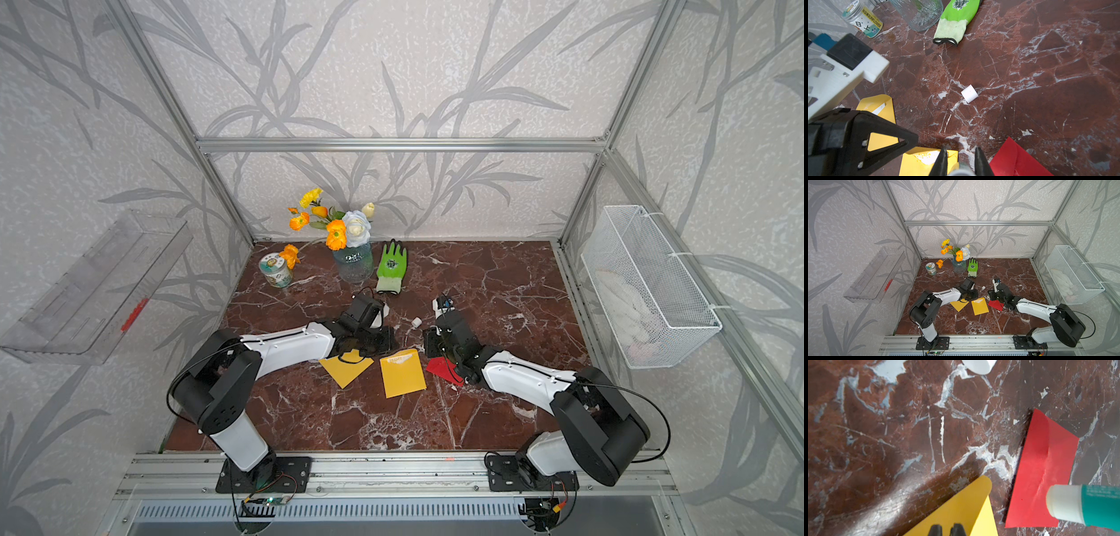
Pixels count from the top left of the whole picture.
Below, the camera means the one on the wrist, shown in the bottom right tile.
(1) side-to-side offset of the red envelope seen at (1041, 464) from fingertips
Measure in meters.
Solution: Right 0.098 m.
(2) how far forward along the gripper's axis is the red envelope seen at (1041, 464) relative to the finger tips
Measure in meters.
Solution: 0.094 m.
